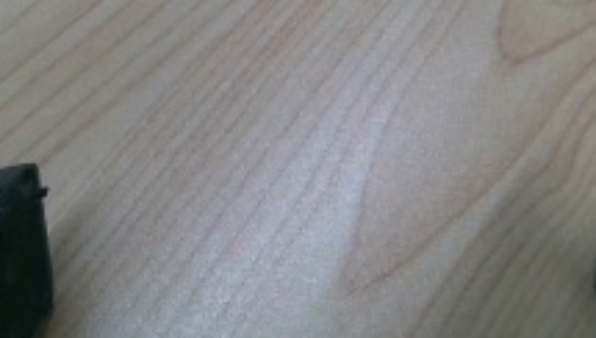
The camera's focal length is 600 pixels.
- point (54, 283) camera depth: 9.6 cm.
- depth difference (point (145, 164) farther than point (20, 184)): 2.9 cm.
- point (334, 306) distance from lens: 9.7 cm.
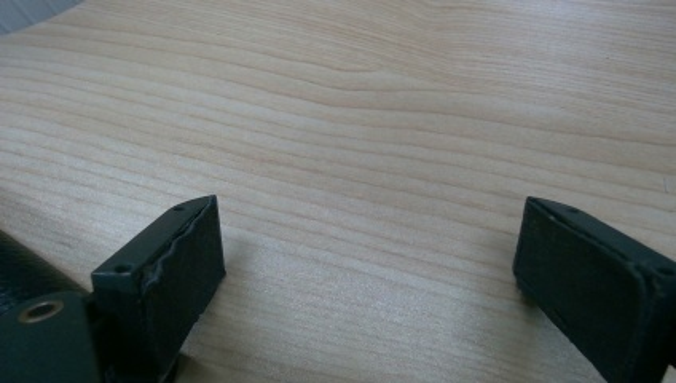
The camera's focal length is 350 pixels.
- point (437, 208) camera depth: 10.6 cm.
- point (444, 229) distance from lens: 10.3 cm.
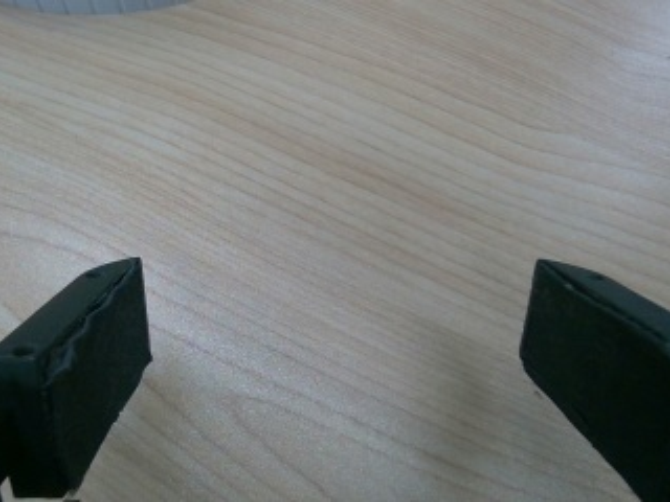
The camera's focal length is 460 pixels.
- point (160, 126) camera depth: 14.1 cm.
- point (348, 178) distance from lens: 14.0 cm.
